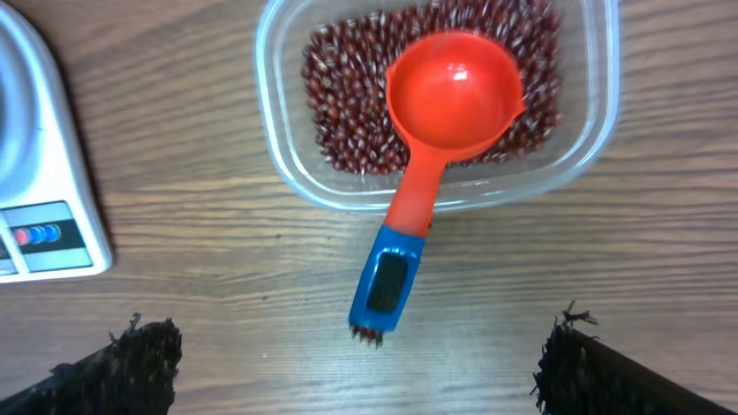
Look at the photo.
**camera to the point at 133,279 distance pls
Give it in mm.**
304mm

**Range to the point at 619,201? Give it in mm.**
230mm

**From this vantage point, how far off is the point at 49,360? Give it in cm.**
33.7cm

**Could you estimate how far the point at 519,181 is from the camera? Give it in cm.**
17.5cm

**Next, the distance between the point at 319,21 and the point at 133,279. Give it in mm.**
254mm

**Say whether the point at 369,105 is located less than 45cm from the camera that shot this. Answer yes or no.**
yes

